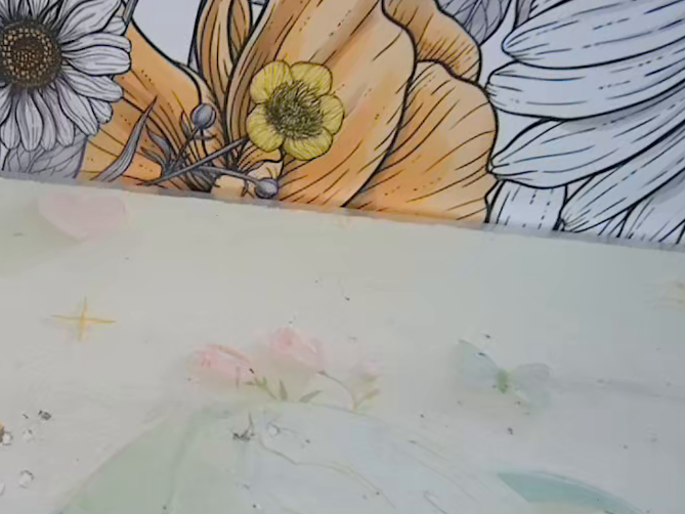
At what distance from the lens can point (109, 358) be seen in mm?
290

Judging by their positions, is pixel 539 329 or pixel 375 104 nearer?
pixel 539 329

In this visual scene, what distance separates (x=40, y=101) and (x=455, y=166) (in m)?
0.264

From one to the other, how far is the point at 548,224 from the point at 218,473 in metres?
0.329

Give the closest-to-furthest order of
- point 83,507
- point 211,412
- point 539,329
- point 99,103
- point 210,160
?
point 83,507 < point 211,412 < point 539,329 < point 99,103 < point 210,160

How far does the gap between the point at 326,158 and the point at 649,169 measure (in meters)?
0.192

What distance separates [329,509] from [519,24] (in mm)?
294

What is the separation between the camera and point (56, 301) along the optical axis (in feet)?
1.021

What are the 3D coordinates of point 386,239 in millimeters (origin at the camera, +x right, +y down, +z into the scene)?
(19, -8, 431)

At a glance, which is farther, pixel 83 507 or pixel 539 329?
pixel 539 329

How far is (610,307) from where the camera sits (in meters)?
0.427

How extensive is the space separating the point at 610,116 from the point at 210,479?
13.40 inches

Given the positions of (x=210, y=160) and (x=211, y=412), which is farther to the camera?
(x=210, y=160)

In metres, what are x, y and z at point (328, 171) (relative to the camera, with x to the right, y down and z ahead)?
(-0.015, -0.050, 0.478)

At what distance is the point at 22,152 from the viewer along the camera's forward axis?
0.429 metres

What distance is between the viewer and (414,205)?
1.645ft

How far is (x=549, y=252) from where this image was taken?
1.517ft

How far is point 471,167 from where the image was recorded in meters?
0.494

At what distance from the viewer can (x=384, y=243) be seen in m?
0.428

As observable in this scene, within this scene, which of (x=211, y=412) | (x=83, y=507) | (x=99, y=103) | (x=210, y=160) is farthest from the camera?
(x=210, y=160)

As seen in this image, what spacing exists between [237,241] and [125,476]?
0.576ft

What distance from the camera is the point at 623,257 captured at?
1.563 ft

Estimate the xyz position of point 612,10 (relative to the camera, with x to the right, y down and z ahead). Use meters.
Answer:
(0.130, -0.119, 0.460)
